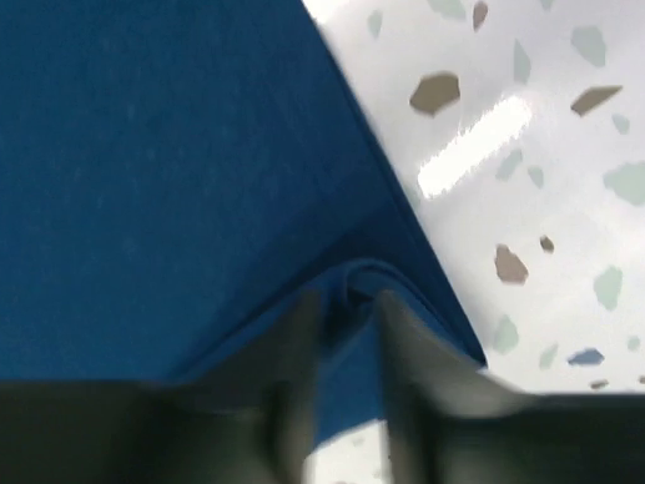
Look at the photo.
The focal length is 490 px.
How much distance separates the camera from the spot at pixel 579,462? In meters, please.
0.030 meters
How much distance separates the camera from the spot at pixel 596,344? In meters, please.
0.218 meters
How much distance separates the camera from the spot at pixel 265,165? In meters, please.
0.196 meters
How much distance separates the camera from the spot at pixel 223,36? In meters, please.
0.179 meters
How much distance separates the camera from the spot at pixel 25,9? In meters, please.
0.181 meters
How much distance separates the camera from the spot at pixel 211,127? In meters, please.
0.193 meters
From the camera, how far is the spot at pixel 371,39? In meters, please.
0.176 meters
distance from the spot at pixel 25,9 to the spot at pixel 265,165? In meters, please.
0.101 meters
